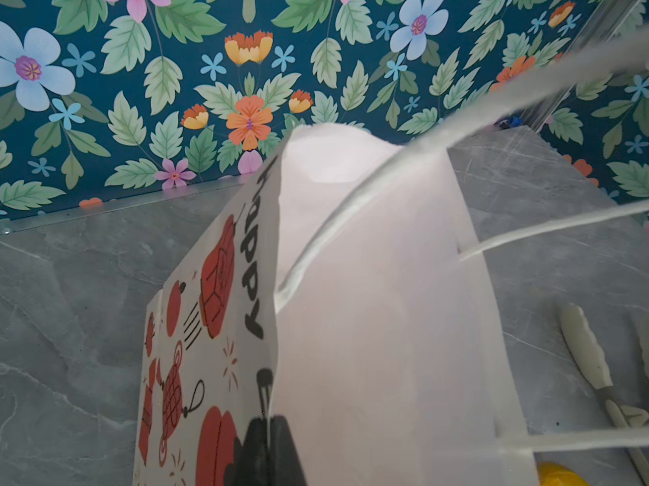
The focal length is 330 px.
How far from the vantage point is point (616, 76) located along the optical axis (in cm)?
65.0

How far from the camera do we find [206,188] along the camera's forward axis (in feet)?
1.679

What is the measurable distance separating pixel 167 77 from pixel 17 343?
0.338m

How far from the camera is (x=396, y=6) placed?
463mm

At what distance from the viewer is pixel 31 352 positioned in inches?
12.50

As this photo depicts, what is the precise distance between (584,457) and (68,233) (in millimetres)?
645

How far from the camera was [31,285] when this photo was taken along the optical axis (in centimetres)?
35.6

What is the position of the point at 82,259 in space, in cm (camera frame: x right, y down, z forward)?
(-31.5, 2.0, 38.9)

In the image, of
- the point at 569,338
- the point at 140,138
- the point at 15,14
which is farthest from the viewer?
the point at 569,338

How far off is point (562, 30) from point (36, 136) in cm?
81.1

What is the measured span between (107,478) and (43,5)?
1.410ft

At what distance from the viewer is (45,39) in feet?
1.004

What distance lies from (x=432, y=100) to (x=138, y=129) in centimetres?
48.5

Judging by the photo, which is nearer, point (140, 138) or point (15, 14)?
point (15, 14)

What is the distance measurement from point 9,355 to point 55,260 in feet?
0.384

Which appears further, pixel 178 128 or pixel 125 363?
pixel 178 128

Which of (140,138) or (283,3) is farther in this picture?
(140,138)

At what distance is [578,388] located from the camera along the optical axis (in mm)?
428

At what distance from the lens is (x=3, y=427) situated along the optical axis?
0.276 metres

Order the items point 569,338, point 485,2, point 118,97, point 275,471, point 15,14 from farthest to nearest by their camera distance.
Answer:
point 485,2, point 569,338, point 118,97, point 15,14, point 275,471

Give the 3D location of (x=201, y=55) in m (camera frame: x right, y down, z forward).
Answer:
(-0.152, -0.215, 0.391)

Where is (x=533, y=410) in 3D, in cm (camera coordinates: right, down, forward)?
(22.2, 17.1, 40.1)

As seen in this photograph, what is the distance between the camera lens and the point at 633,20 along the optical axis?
62.6 centimetres
